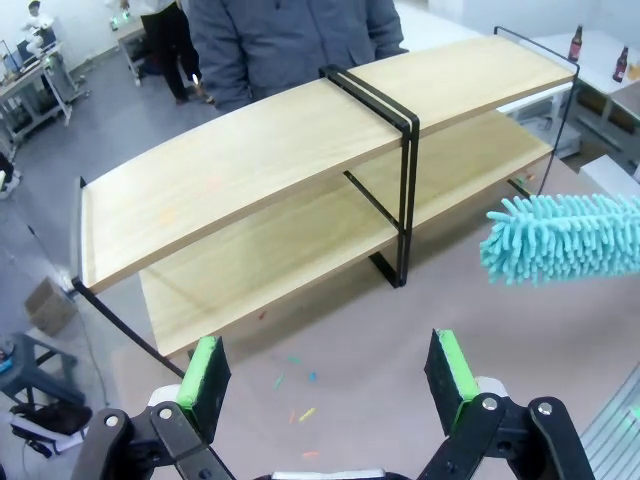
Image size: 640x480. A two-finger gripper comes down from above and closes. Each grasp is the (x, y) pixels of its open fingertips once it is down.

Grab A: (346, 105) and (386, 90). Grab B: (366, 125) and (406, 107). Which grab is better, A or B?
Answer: A

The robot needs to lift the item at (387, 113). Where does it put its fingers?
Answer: [[350, 108], [392, 94]]

